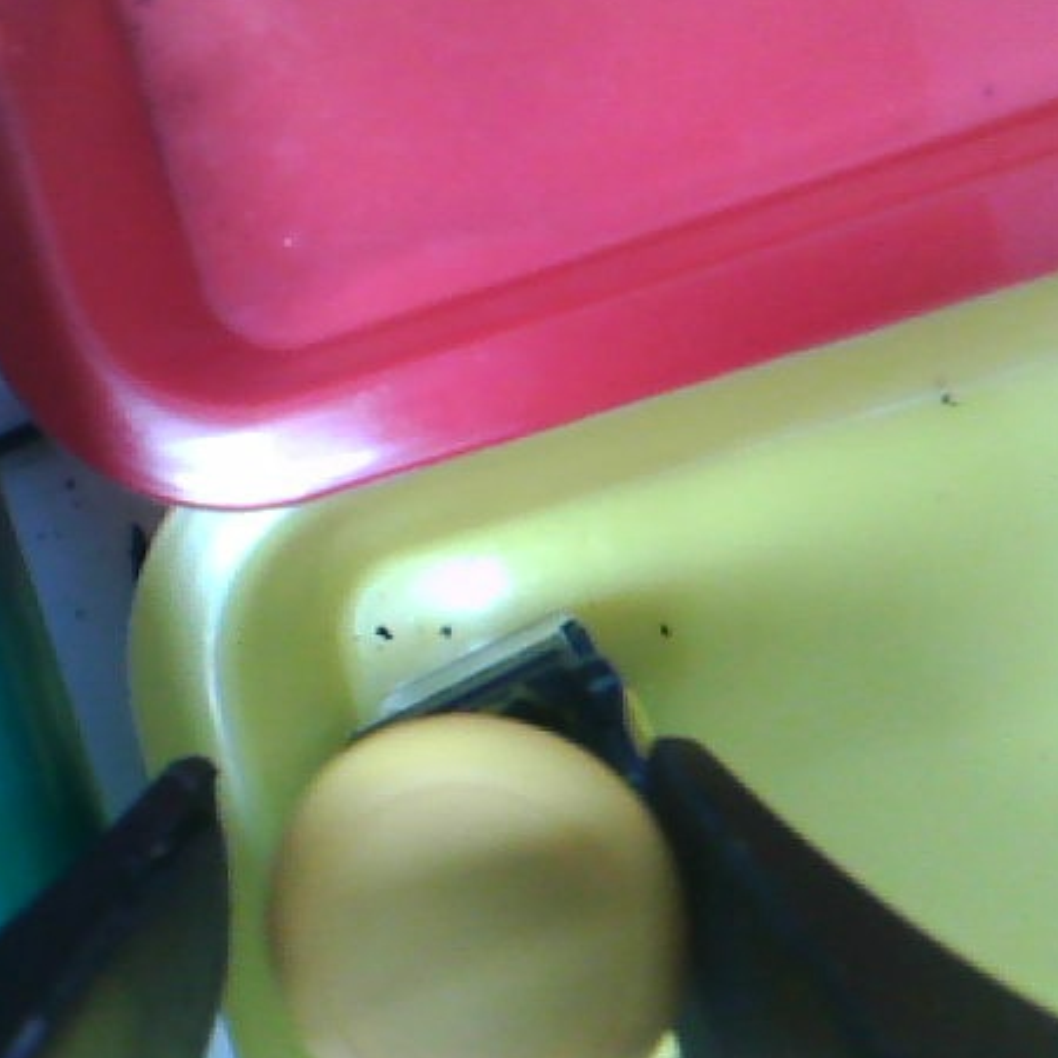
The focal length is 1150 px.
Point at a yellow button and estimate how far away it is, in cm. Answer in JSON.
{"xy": [476, 908], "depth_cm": 10.3}
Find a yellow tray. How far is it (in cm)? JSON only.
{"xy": [880, 563], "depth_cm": 17.4}
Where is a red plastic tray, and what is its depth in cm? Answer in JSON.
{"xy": [299, 243], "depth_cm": 18.2}
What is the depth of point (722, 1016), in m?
0.09
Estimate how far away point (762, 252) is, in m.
0.15
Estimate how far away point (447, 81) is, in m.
0.18
